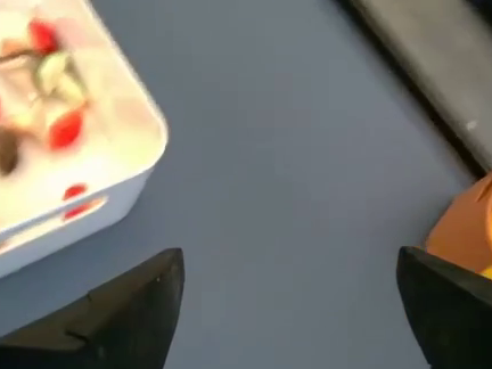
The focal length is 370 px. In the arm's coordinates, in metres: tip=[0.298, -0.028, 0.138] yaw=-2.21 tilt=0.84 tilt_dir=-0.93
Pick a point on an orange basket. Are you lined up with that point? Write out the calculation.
Orange basket: pixel (467, 240)
Spot straight below the gripper: (203, 325)
Error right in the picture ≈ 0.181 m
Error up in the picture ≈ 0.060 m
Picture right, in the arm's axes = (cos(yaw), sin(yaw)) = (cos(-2.21), sin(-2.21)) = (-0.597, -0.803)
Picture up, in the arm's axes = (-sin(yaw), cos(yaw)) = (0.803, -0.597)
Move = error right * picture right + error up * picture up = 0.181 * (-0.597, -0.803) + 0.060 * (0.803, -0.597) = (-0.060, -0.181) m
New position = tip + move = (0.298, -0.028) + (-0.060, -0.181) = (0.238, -0.209) m
Distance to move = sqrt((-0.060)^2 + (-0.181)^2) = 0.191 m
Lined up (within 0.02 m)? 0.191 >= 0.02, so no
